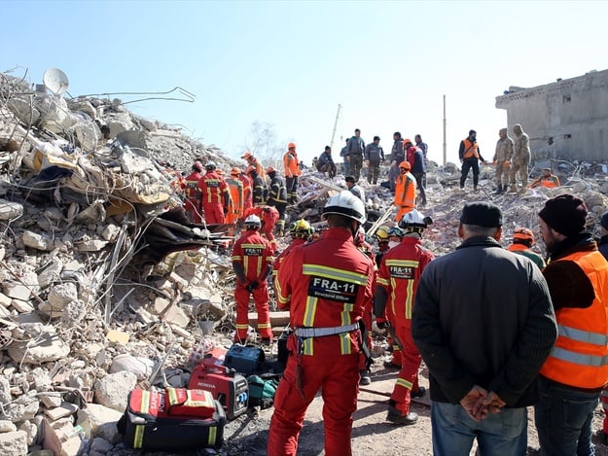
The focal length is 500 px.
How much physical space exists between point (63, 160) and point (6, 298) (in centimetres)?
178

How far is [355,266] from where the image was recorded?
3.52 metres

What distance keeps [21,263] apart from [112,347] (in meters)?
1.37

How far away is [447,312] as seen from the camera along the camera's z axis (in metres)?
2.56

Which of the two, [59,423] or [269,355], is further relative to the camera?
[269,355]

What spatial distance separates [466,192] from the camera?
15995 mm

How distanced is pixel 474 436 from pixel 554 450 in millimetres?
557

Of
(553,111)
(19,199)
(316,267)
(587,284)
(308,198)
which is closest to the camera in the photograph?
(587,284)

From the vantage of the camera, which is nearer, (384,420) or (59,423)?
(59,423)

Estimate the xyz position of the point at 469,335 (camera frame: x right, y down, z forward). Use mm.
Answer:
(827, 540, 2510)

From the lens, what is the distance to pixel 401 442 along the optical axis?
4.49 m

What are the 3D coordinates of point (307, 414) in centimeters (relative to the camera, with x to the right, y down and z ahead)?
(4, 189, 505)

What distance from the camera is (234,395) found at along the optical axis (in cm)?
485

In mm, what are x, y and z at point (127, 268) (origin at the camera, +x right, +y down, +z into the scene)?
(-2529, 587, 7134)

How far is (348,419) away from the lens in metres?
3.51

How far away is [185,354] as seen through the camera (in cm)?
630

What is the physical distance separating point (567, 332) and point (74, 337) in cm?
464

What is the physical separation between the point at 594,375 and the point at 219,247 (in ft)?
28.5

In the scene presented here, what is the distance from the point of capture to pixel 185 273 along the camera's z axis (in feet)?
26.5

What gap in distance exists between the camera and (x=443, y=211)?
1444 cm

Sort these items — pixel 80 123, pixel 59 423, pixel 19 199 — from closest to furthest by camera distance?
pixel 59 423 < pixel 19 199 < pixel 80 123

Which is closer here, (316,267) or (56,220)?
(316,267)

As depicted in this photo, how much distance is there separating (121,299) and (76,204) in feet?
4.41
